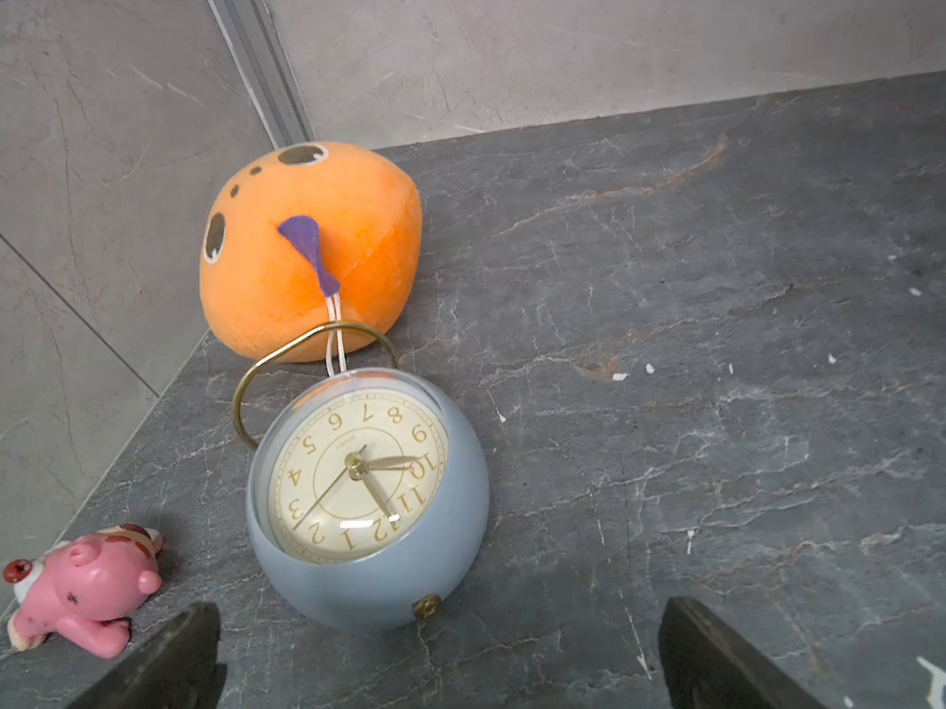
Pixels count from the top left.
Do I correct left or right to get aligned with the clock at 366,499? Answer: Left.
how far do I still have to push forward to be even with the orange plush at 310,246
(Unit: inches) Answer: 5 inches.
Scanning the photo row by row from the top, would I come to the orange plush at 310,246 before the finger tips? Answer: Yes.
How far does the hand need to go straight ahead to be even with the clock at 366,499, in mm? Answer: 55 millimeters.
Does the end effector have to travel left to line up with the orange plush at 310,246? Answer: Yes.
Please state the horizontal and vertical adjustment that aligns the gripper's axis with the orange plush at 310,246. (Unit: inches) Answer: 2 inches to the left, 2 inches up.
